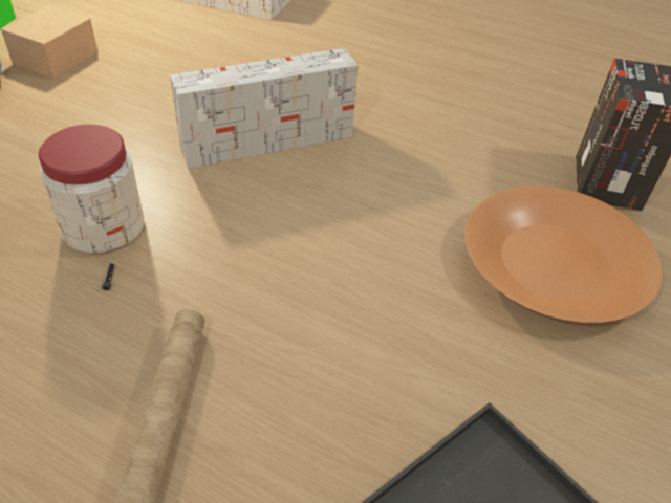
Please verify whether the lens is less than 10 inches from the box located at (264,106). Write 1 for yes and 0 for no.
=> 0
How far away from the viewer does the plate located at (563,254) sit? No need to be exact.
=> 24 inches
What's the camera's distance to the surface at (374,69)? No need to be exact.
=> 34 inches
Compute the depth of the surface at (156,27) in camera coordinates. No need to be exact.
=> 36 inches
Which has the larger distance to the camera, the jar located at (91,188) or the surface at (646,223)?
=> the surface at (646,223)
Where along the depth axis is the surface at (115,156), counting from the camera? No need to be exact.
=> 21 inches
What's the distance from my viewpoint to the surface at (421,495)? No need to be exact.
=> 18 inches
